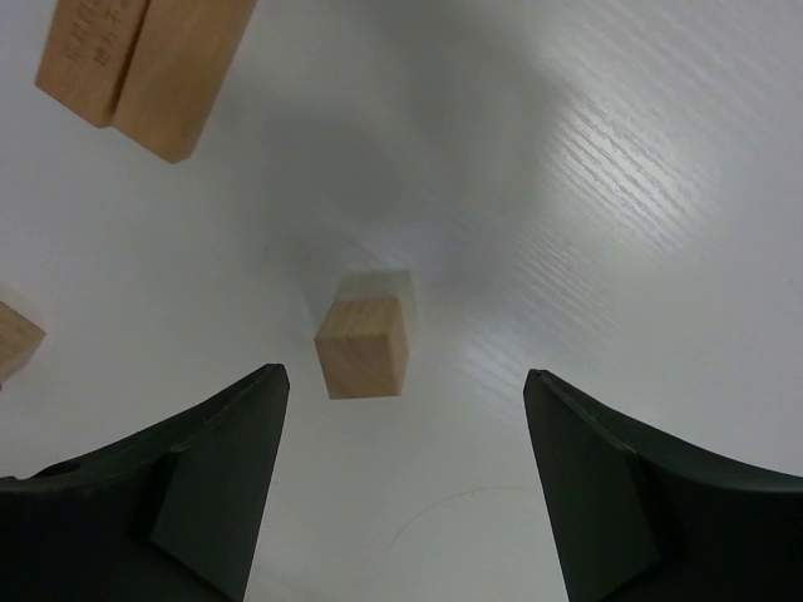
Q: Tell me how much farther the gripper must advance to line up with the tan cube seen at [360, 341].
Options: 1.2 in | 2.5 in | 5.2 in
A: 1.2 in
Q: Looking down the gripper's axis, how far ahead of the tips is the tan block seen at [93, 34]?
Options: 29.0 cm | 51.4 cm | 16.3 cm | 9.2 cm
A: 9.2 cm
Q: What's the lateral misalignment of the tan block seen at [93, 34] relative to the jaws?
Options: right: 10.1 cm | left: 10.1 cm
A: left: 10.1 cm
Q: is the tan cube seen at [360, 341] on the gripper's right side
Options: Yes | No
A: No
